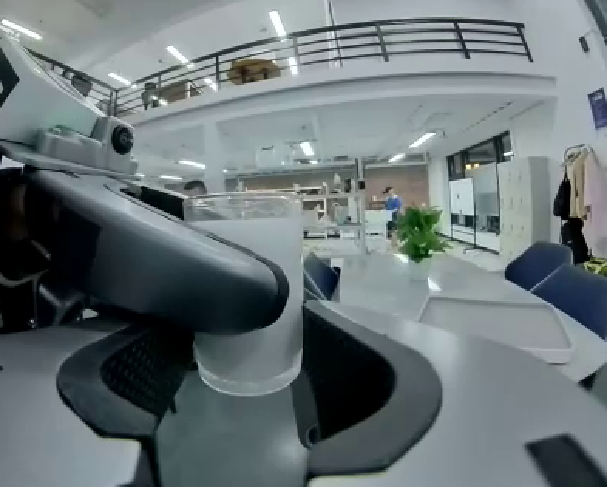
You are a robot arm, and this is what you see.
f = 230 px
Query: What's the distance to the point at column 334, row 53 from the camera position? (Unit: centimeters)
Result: approx. 277.6 centimeters
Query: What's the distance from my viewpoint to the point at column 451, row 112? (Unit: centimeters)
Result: approx. 373.6 centimeters
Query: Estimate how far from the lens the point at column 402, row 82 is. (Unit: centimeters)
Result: approx. 254.8 centimeters
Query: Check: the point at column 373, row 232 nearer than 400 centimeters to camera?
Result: no
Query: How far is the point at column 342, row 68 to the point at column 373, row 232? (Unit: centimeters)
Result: approx. 431.6 centimeters
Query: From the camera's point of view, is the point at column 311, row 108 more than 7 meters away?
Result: no
